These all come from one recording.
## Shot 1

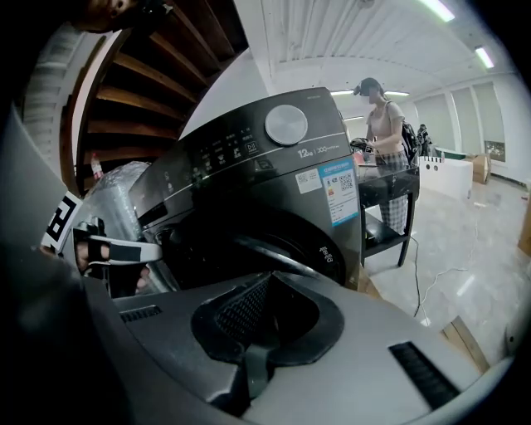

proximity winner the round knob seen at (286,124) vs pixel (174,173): The round knob seen at (286,124).
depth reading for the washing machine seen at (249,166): 19.6cm.
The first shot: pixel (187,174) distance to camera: 20.6cm.
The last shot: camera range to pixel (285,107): 15.6cm.
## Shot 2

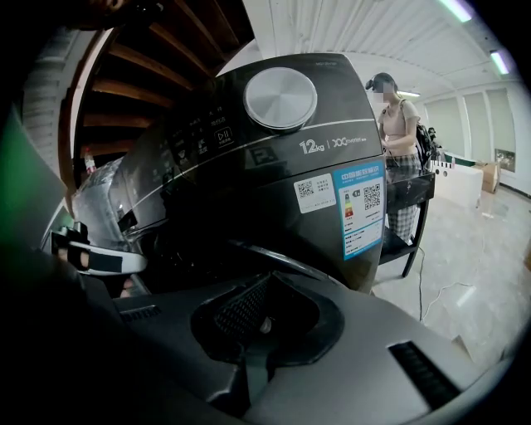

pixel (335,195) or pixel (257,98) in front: Pixel (257,98).
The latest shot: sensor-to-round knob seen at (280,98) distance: 8.4cm.
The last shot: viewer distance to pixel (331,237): 13.5cm.
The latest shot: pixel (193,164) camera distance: 12.1cm.
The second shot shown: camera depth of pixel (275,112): 8.8cm.
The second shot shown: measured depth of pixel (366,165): 10.9cm.
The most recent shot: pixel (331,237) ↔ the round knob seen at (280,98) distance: 14.9cm.
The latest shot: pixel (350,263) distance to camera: 14.6cm.
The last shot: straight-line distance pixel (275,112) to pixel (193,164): 10.1cm.
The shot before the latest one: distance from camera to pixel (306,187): 20.1cm.
